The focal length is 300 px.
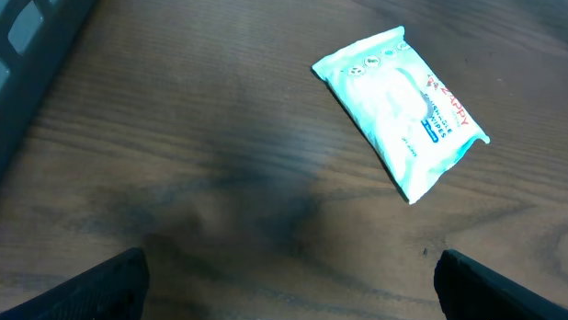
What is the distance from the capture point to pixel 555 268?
22.1 cm

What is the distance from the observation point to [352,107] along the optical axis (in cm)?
21.9

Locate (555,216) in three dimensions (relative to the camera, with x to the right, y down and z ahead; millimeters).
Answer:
(225, 47, 240)

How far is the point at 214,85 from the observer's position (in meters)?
0.220

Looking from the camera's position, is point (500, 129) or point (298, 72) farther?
point (500, 129)

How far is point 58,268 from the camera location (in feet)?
0.515

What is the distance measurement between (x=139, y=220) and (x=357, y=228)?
0.449 feet

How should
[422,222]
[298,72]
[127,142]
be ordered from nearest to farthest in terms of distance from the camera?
[127,142]
[422,222]
[298,72]

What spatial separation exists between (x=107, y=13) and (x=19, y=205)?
148 mm

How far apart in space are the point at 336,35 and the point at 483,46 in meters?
0.168

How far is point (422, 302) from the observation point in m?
0.190

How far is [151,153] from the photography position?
19.1 cm

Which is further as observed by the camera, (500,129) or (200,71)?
(500,129)

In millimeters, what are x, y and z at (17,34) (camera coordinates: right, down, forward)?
(-138, -65, 157)

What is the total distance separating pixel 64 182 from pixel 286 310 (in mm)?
148

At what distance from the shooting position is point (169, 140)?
196 millimetres

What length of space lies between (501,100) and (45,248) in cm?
37.1

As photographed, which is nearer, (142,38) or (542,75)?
(142,38)

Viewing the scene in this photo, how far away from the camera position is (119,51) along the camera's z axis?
21.3cm

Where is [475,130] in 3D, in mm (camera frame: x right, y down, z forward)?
(138, -21, 211)

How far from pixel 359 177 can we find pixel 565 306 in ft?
0.578

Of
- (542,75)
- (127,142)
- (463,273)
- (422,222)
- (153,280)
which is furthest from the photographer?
(542,75)

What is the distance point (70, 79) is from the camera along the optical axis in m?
0.198
